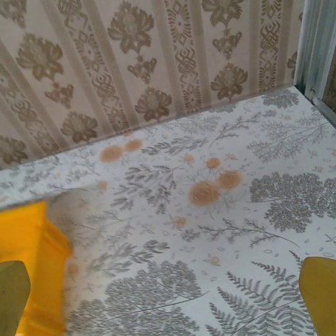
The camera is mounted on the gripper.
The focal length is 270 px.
[request] How far into the scene is the orange-yellow bin @ 40,234, counting from the camera in millimeters? A rough figure will do.
[reply] 294 mm
[request] right shift needed to reach the orange-yellow bin @ 40,234?
[reply] nope
